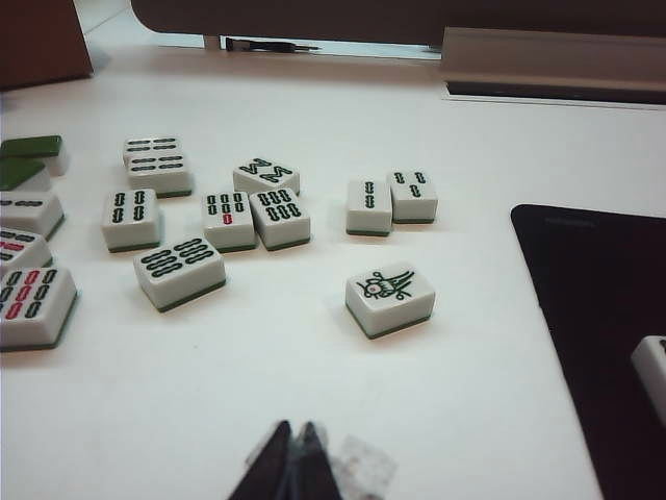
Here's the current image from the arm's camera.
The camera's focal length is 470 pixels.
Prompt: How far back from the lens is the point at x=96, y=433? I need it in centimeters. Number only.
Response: 21.4

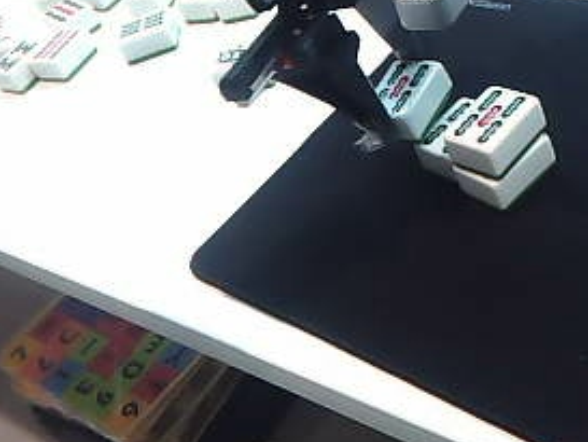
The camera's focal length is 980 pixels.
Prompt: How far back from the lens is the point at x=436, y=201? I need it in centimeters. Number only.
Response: 52.7

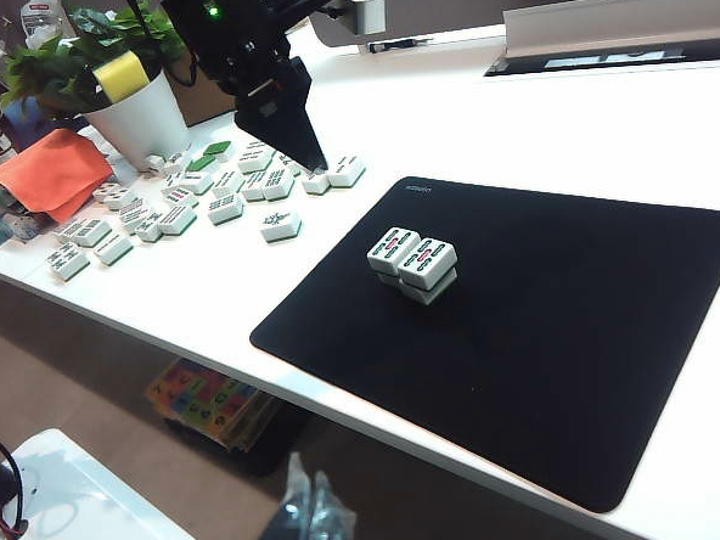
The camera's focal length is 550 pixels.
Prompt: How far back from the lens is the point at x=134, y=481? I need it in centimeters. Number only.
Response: 146.2

